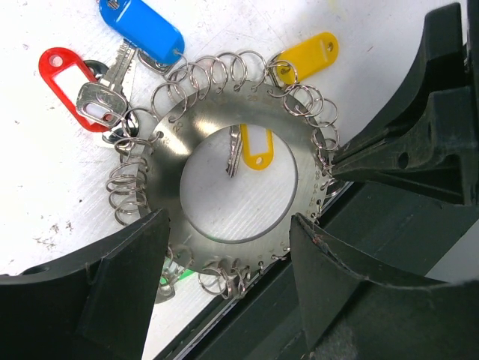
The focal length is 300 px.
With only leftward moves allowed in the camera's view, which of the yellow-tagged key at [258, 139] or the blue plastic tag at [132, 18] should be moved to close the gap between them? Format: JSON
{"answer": "the yellow-tagged key"}
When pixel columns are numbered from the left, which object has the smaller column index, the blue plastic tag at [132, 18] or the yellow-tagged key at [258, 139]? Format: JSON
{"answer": "the blue plastic tag"}
